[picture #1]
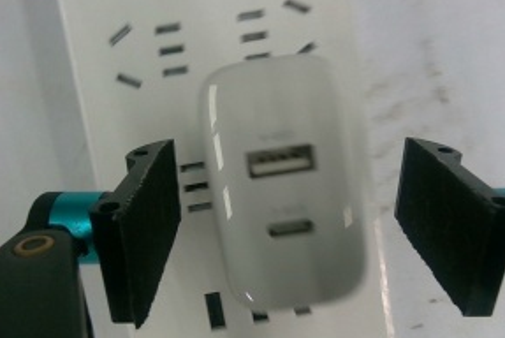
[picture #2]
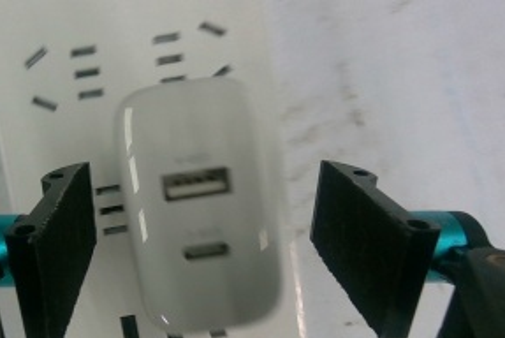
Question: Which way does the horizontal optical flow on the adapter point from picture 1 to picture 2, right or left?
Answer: left

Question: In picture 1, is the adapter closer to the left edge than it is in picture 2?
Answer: no

